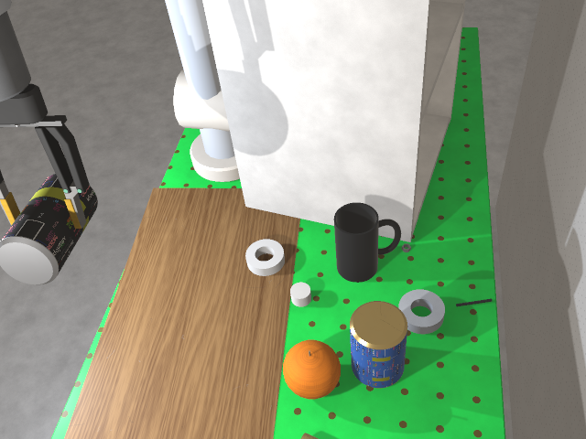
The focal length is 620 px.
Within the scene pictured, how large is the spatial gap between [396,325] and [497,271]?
1018 mm

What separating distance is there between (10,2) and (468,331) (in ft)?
2.35

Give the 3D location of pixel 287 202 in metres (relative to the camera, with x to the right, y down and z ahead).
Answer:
(-0.010, -0.029, 1.067)

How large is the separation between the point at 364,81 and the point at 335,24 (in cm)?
8.9

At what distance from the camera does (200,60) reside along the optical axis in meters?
1.00

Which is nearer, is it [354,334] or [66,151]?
[66,151]

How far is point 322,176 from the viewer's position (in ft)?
3.24

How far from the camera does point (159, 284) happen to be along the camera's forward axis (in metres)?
1.01

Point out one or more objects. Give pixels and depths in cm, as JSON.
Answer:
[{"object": "cylinder", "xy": [300, 294], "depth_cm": 94.8}, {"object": "mug", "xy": [360, 246], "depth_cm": 91.7}, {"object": "can", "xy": [43, 234], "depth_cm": 61.5}]

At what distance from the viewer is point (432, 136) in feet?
3.87

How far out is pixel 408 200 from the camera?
0.96m

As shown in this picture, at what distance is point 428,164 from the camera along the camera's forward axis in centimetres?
112.9

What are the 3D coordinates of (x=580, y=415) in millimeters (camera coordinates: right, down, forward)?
(420, 287, 913)

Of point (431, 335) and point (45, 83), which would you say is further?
point (45, 83)

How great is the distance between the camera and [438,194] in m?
1.10

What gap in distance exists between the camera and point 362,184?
968mm

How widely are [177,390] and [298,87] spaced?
1.531 ft
